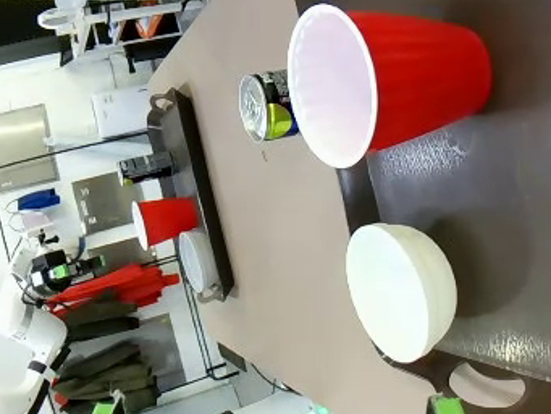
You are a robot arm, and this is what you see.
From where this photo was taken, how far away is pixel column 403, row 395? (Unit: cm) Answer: Around 57.1 cm.
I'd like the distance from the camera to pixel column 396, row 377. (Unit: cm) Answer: Around 57.6 cm.
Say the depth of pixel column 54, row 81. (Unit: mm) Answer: It's about 4292 mm away.
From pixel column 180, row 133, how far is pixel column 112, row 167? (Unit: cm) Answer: Approximately 341.0 cm.
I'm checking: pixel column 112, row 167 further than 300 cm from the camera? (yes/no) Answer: yes
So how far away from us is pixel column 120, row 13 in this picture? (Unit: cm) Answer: 303.5 cm or so.
